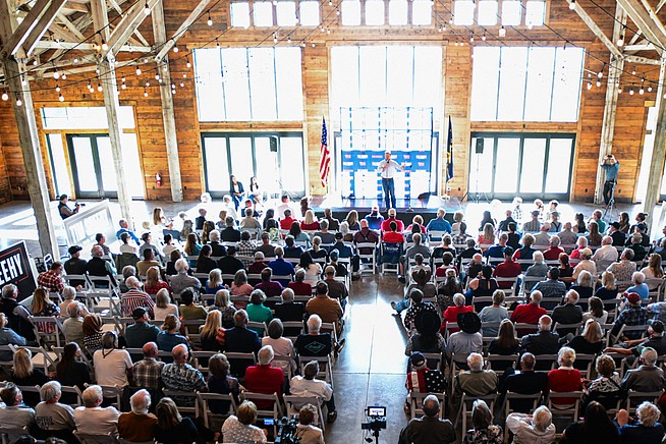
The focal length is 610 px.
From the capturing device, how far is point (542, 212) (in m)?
16.5

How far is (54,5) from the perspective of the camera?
10.9 metres

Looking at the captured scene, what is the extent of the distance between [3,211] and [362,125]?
11696mm

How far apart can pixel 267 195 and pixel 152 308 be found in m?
11.8

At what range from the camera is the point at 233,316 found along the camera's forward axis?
8059 mm

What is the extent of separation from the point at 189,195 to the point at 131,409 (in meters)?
15.7

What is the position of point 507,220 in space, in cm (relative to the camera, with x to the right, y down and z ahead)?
(356, -2, 1226)

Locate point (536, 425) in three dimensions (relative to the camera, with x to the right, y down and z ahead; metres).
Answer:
(1.79, 1.79, 5.16)

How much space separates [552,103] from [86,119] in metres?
15.2

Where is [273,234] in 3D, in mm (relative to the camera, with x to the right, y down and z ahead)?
(-1201, 288, 12716)

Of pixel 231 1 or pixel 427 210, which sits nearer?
pixel 427 210

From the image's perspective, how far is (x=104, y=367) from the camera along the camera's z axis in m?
6.76

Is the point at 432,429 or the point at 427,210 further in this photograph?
the point at 427,210

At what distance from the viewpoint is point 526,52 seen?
18.8m

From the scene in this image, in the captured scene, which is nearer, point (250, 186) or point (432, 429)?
point (432, 429)

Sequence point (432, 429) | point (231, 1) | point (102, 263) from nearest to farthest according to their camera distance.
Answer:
point (432, 429), point (102, 263), point (231, 1)

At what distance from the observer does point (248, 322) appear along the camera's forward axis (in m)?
8.12

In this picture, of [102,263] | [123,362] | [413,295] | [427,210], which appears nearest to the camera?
[123,362]

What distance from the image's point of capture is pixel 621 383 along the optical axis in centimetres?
629

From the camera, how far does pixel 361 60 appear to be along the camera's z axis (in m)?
19.4

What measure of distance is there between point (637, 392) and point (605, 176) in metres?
13.4

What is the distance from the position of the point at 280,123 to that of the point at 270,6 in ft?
11.4

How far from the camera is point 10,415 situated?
5849 millimetres
